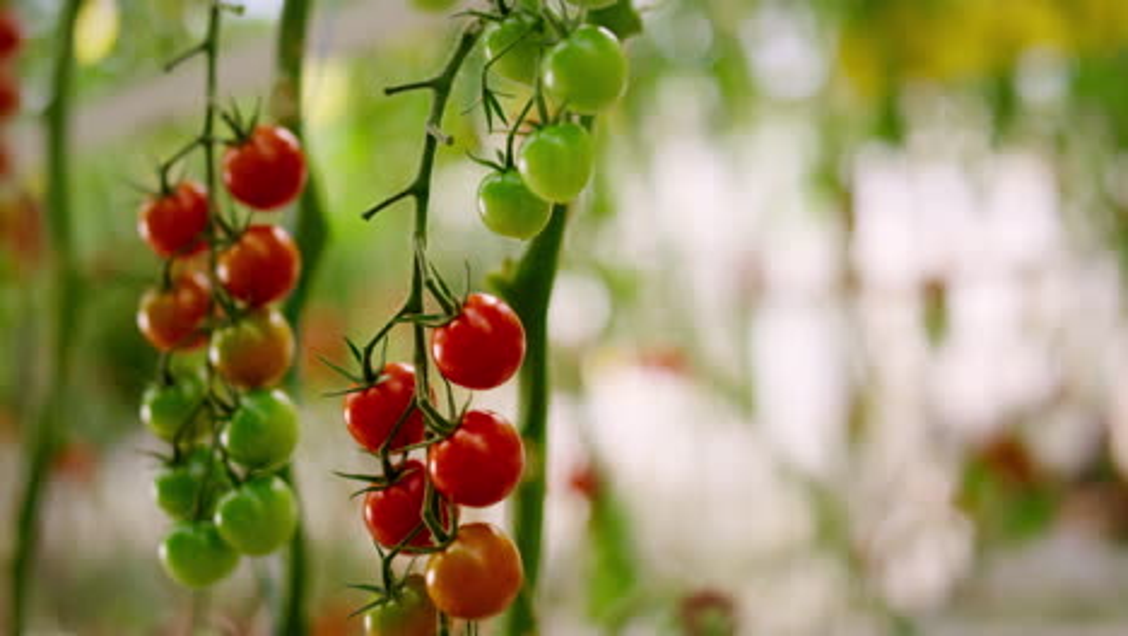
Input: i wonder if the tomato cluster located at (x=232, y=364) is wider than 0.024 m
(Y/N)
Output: Y.
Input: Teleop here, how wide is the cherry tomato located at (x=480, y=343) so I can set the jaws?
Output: 0.028 m.
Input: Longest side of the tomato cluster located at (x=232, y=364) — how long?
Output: 0.157 m.
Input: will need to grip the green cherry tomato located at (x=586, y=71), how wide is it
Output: 0.024 m.
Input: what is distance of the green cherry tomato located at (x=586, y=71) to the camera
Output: 0.517 m.
